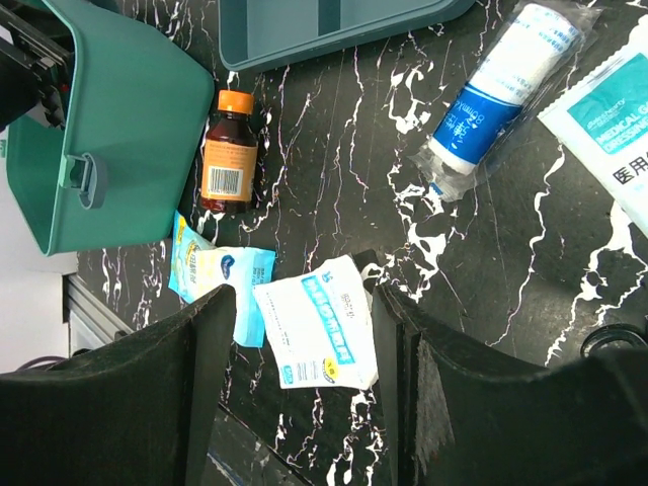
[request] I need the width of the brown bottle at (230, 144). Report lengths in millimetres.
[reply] 43 millimetres.
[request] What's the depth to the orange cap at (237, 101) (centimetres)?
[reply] 32 centimetres.
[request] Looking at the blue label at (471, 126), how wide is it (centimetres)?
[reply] 3 centimetres.
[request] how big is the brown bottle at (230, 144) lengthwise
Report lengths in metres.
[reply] 0.10 metres.
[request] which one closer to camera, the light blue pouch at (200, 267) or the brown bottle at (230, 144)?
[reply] The brown bottle.
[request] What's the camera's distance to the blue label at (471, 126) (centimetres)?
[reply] 21 centimetres.
